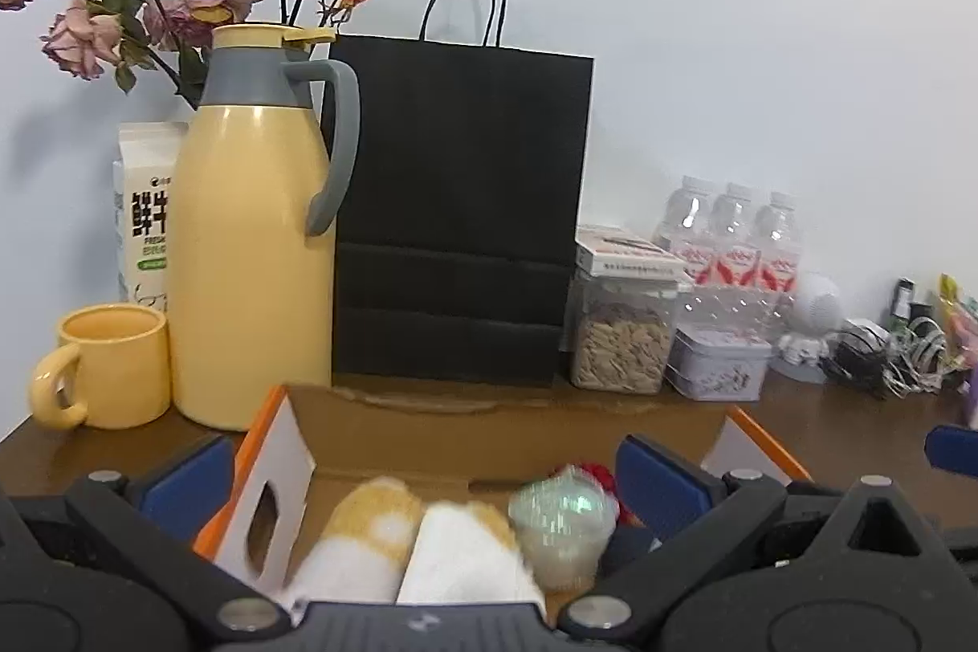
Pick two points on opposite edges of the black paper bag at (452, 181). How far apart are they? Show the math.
Real size ≈ 32.4 cm
Edge pixels: (438, 378), (462, 46)
Size in the image = √((462 - 438)² + (378 - 46)²) = 333 px
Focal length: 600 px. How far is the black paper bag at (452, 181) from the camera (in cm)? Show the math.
Depth = focal length × real size / size in the image = 600 × 32.4 / 333 = 58.4 cm
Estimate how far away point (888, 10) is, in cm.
58.4
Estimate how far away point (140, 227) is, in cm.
49.1
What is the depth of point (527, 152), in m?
0.54
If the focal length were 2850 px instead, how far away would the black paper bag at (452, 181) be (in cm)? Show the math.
Depth = focal length × real size / size in the image = 2850 × 32.4 / 333 = 277.3 cm
